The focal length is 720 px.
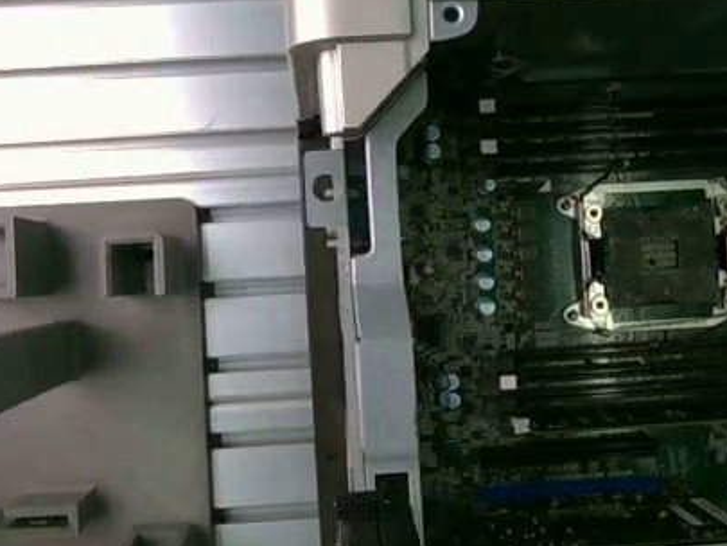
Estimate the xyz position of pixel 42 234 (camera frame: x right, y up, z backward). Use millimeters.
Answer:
(-163, 20, -354)

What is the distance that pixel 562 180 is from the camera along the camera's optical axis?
1.202 feet

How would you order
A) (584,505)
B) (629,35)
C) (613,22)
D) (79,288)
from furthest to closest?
(79,288), (584,505), (629,35), (613,22)

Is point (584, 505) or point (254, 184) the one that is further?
point (254, 184)

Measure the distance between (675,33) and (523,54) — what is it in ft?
0.207

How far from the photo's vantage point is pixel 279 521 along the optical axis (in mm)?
378

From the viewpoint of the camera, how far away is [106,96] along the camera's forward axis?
371 mm

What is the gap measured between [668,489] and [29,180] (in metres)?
0.362

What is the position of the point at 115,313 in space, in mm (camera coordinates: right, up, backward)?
(-129, -21, -367)

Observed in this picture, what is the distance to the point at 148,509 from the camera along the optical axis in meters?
0.369

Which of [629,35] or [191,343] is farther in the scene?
[191,343]

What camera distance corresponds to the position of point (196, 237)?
0.372 m

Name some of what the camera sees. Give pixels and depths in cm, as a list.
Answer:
- motherboard socket (654, 255): 36.9 cm

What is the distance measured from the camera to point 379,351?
210mm

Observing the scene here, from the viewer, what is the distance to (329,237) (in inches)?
13.91

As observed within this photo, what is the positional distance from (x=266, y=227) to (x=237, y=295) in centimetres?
3.9

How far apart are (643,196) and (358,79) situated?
0.700 ft

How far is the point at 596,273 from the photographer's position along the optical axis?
14.39 inches
